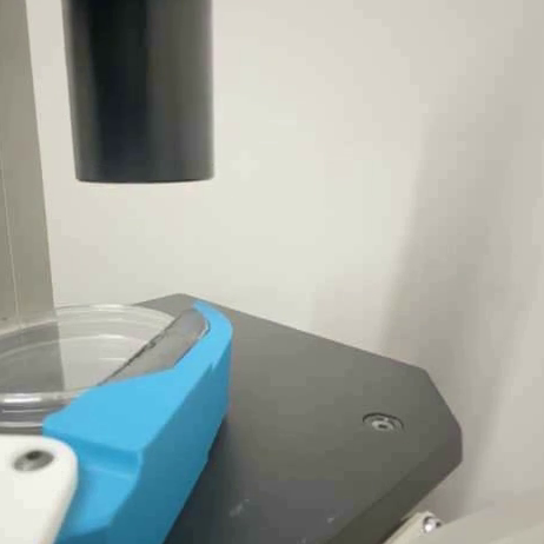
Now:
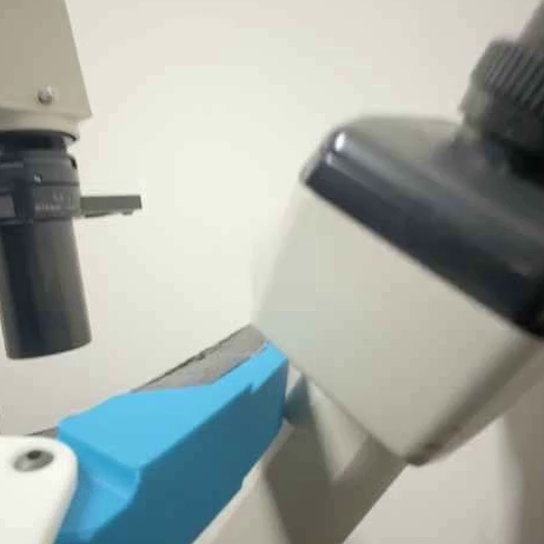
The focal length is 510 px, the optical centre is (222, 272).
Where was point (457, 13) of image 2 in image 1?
out of view
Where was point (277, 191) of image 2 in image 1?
out of view
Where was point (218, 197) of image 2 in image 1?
out of view
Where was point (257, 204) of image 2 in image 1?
out of view
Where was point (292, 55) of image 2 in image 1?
out of view
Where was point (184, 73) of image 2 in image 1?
out of view
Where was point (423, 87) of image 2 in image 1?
out of view
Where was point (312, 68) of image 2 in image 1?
out of view
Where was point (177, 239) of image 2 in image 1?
out of view
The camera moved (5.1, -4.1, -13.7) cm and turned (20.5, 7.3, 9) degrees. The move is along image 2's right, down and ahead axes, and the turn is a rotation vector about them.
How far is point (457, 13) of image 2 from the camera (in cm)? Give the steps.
Match in image 1: out of view, so can't triangulate
Estimated depth ≈ 35.8 cm
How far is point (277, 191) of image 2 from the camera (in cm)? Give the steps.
Match in image 1: out of view, so can't triangulate
Estimated depth ≈ 43.5 cm
